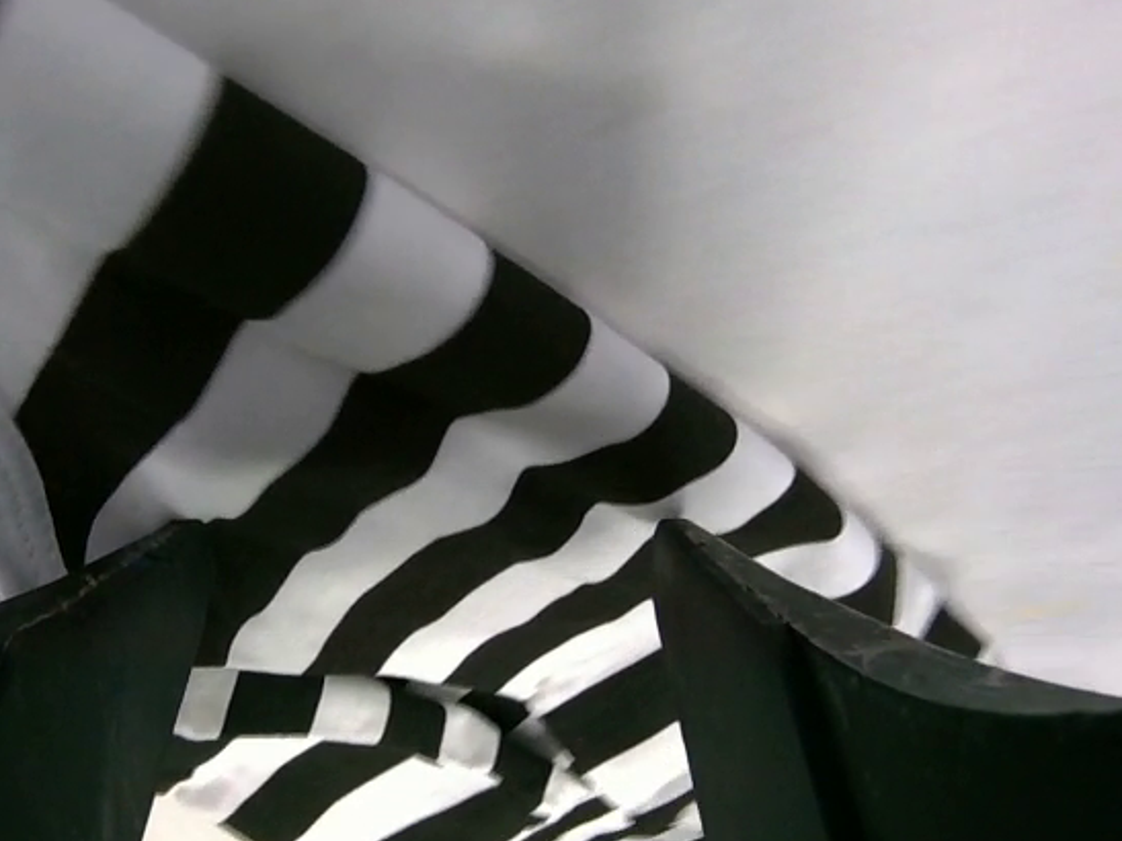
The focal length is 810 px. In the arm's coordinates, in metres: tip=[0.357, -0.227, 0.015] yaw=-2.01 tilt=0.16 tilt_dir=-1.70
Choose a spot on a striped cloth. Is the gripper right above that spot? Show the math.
Striped cloth: at (228, 329)
Spot straight below the gripper: (427, 535)
Gap right in the picture ≈ -0.027 m
Gap up in the picture ≈ 0.049 m
Picture right, in the arm's axes = (cos(yaw), sin(yaw)) = (cos(-2.01), sin(-2.01)) = (-0.425, -0.905)
Picture up, in the arm's axes = (-sin(yaw), cos(yaw)) = (0.905, -0.425)
Move = gap right × picture right + gap up × picture up = -0.027 × (-0.425, -0.905) + 0.049 × (0.905, -0.425) = (0.056, 0.004) m
Goal = tip + move = (0.357, -0.227) + (0.056, 0.004) = (0.413, -0.223) m
Distance to move = √(0.056² + 0.004²) = 0.056 m
Lined up (within 0.02 m)? 0.056 ≥ 0.02, so no
